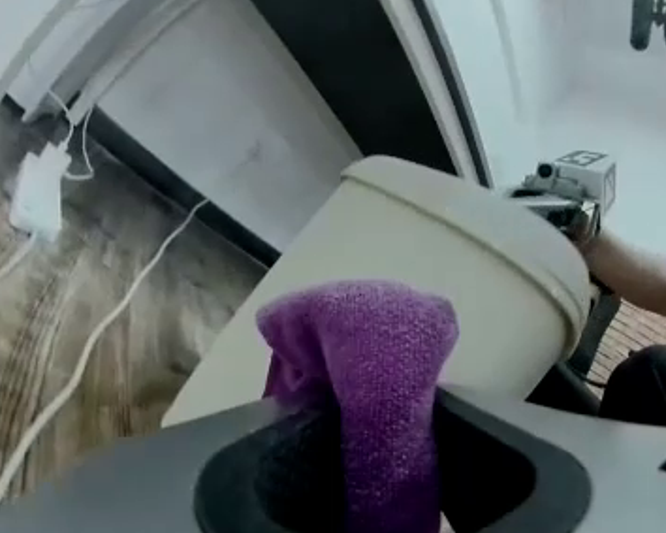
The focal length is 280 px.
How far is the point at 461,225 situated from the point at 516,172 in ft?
7.954

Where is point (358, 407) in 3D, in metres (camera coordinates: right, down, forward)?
(0.007, 0.048, 0.091)

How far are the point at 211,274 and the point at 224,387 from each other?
635 mm

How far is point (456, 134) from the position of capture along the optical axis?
1.945ft

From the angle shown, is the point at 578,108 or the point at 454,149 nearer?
the point at 454,149

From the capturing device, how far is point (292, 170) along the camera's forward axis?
125.2 cm

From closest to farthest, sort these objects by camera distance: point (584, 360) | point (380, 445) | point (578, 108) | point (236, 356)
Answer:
1. point (380, 445)
2. point (236, 356)
3. point (584, 360)
4. point (578, 108)

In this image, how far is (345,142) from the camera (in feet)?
4.224

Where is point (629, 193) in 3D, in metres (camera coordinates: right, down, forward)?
(2.010, -0.490, 1.279)

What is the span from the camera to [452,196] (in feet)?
0.590

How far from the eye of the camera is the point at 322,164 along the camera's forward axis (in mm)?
1307

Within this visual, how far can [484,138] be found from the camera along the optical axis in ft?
5.779

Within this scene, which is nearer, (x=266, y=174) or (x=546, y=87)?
(x=266, y=174)

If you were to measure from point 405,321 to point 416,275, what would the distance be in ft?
0.306

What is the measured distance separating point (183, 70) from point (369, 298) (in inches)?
46.08

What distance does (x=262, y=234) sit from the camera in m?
1.338

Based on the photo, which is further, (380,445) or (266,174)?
(266,174)

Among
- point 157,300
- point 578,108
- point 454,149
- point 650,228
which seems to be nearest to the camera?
point 157,300

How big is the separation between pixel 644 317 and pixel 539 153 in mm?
1529

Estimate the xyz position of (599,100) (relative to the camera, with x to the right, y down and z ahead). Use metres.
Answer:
(2.402, -1.543, 1.673)

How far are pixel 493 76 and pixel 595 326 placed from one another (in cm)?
171.5

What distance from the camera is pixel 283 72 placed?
1.004 m

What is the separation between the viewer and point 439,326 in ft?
0.303
